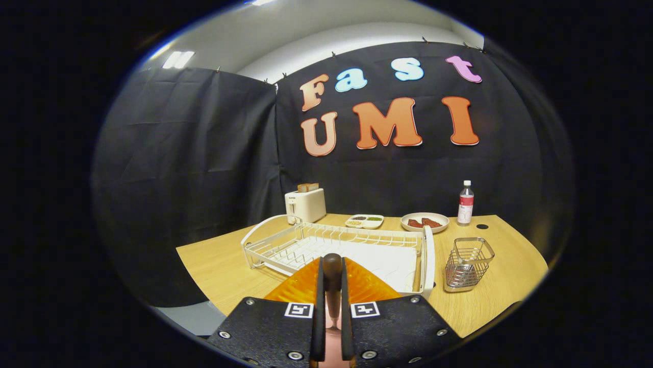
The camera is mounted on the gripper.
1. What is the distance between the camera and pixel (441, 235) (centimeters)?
From the viewpoint of this photo, pixel (441, 235) is 44.4 centimetres away.
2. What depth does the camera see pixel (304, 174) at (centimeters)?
Pixel (304, 174) sits 107.8 centimetres from the camera.
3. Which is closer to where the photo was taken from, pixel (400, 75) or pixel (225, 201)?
Of pixel (400, 75) and pixel (225, 201), nearest the camera position is pixel (400, 75).
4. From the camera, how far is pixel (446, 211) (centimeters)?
The camera's distance to pixel (446, 211) comes out to 65.9 centimetres.
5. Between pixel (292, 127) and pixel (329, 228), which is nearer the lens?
Looking at pixel (329, 228) and pixel (292, 127), what sits nearer the lens is pixel (329, 228).
